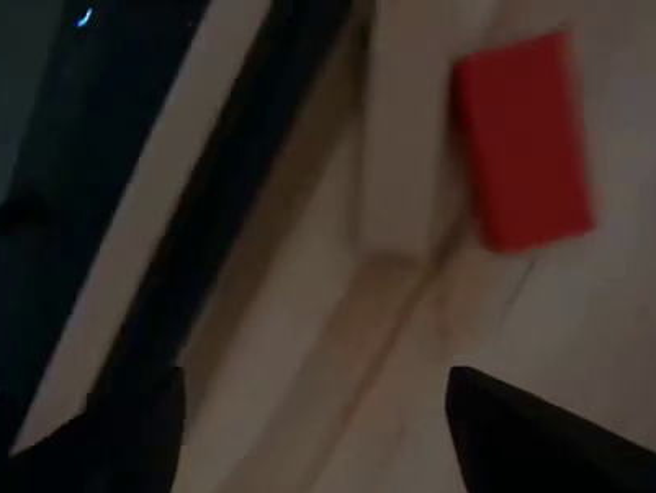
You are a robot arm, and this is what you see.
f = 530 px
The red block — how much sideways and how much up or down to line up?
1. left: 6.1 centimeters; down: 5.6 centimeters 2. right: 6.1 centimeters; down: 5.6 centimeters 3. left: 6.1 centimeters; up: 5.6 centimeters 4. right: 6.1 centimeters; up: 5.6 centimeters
4
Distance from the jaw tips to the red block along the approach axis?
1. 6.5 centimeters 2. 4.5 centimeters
1
